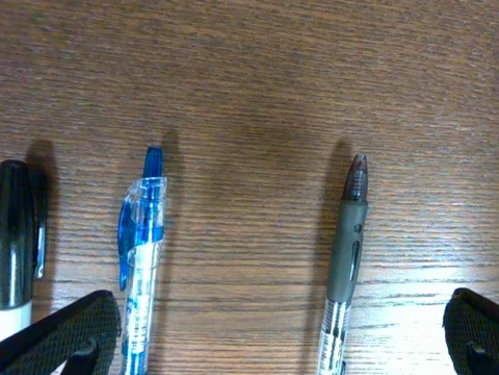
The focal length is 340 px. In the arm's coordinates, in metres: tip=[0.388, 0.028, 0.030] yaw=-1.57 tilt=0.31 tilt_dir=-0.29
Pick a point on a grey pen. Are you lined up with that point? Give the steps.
Grey pen: at (347, 241)
Where the gripper would land: (275, 257)
Error right in the picture ~ 0.026 m
Error up in the picture ~ 0.009 m
Picture right, in the arm's axes = (cos(yaw), sin(yaw)) = (cos(-1.57), sin(-1.57)) = (0.001, -1.000)
Picture up, in the arm's axes = (-sin(yaw), cos(yaw)) = (1.000, 0.001)
Move = error right * picture right + error up * picture up = 0.026 * (0.001, -1.000) + 0.009 * (1.000, 0.001) = (0.009, -0.026) m
Target = tip + move = (0.388, 0.028) + (0.009, -0.026) = (0.397, 0.002) m
Length of the move = sqrt(0.009**2 + (-0.026)**2) = 0.028 m
Lined up (within 0.02 m)? 0.028 >= 0.02, so no
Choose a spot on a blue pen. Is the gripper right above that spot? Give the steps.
Blue pen: at (142, 211)
Where the gripper would land: (275, 257)
Error right in the picture ~ -0.047 m
Error up in the picture ~ 0.021 m
Picture right, in the arm's axes = (cos(yaw), sin(yaw)) = (cos(-1.57), sin(-1.57)) = (0.001, -1.000)
Picture up, in the arm's axes = (-sin(yaw), cos(yaw)) = (1.000, 0.001)
Move = error right * picture right + error up * picture up = -0.047 * (0.001, -1.000) + 0.021 * (1.000, 0.001) = (0.021, 0.047) m
Target = tip + move = (0.388, 0.028) + (0.021, 0.047) = (0.409, 0.075) m
Length of the move = sqrt(0.021**2 + 0.047**2) = 0.051 m
Lined up (within 0.02 m)? 0.051 >= 0.02, so no
